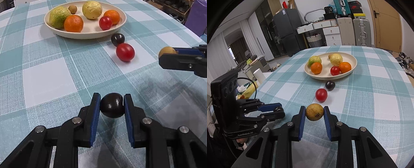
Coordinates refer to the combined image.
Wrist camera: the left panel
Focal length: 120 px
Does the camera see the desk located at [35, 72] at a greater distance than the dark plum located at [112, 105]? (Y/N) Y.
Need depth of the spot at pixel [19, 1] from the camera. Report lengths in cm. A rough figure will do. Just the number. 102
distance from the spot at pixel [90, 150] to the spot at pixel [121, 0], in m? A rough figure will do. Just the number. 0.51
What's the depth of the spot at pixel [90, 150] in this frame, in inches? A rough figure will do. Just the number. 5
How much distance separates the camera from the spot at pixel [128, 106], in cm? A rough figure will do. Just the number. 10
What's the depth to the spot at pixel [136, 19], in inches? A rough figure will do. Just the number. 12
